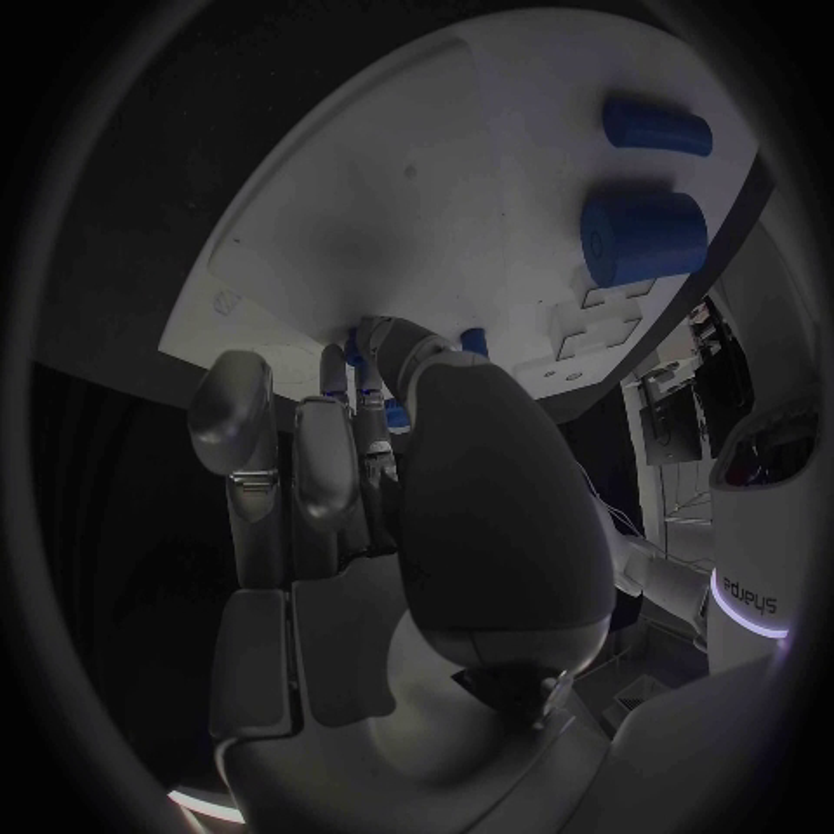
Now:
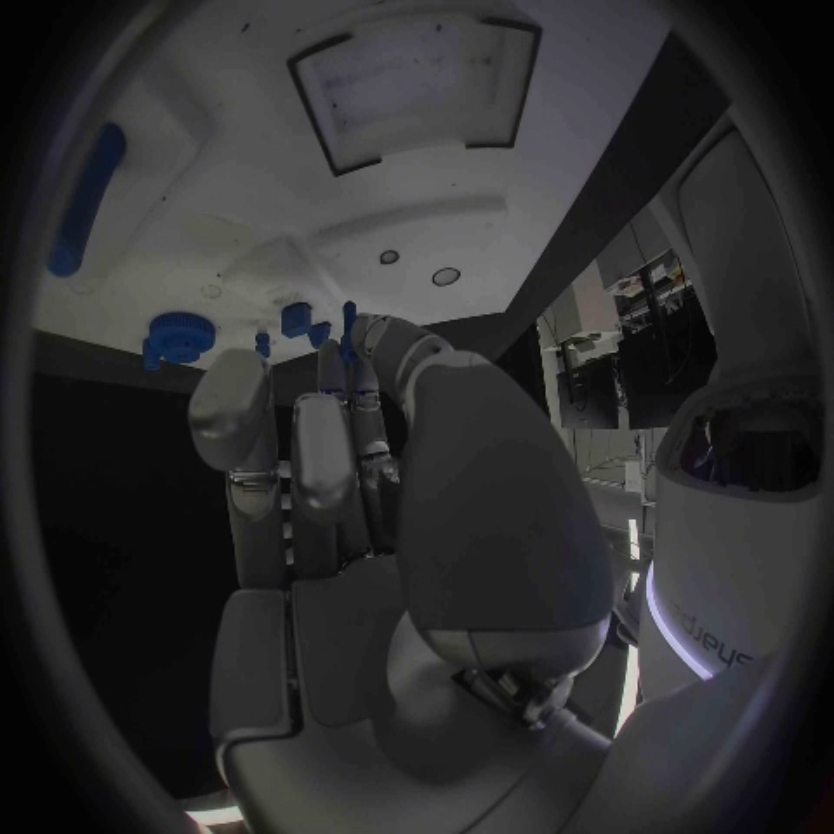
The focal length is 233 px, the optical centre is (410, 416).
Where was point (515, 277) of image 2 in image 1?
[610, 364]
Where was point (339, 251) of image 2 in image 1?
[525, 371]
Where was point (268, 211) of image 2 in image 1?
[503, 356]
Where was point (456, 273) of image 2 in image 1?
[579, 372]
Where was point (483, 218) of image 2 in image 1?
[600, 350]
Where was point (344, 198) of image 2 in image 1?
[540, 352]
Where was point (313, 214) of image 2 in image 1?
[522, 357]
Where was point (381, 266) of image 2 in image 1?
[542, 375]
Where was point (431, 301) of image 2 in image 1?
[559, 385]
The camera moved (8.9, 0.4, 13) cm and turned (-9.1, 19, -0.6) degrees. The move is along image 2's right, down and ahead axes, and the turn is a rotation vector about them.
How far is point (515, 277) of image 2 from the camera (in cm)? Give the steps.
Same point in image 1: (610, 364)
Lens distortion: too large to triangulate
Estimated depth ~ 19.7 cm
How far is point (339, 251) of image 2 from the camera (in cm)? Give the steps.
Same point in image 1: (525, 371)
Lens distortion: too large to triangulate
Estimated depth ~ 12.9 cm
